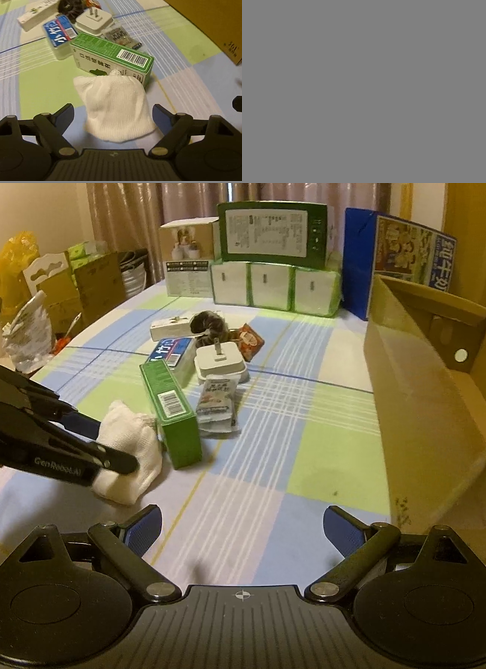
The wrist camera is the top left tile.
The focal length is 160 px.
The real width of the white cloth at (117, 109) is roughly 7.5 cm.
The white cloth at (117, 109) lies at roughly 17.5 cm from the camera.
